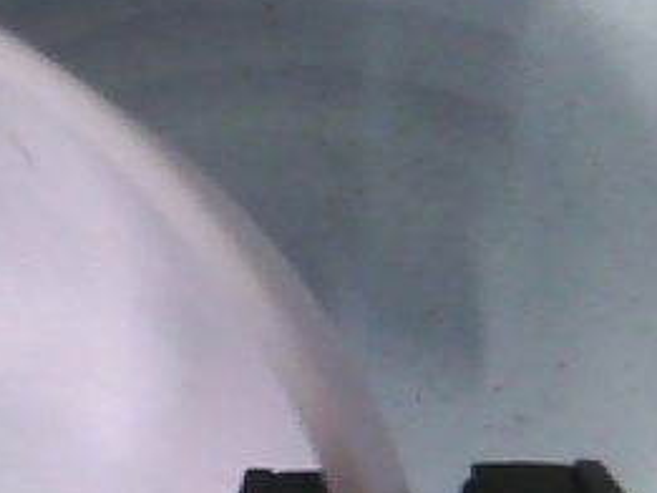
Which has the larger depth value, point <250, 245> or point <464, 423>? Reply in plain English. As for point <250, 245> and point <464, 423>, the farther away is point <464, 423>.
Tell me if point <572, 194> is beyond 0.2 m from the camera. no
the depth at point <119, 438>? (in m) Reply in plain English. The camera is separated from point <119, 438> by 0.154 m.
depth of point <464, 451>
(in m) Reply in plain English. Point <464, 451> appears at a camera distance of 0.155 m.
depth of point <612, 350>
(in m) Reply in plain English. The camera sees point <612, 350> at a depth of 0.150 m.
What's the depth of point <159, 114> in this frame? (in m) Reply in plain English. The scene depth at point <159, 114> is 0.166 m.
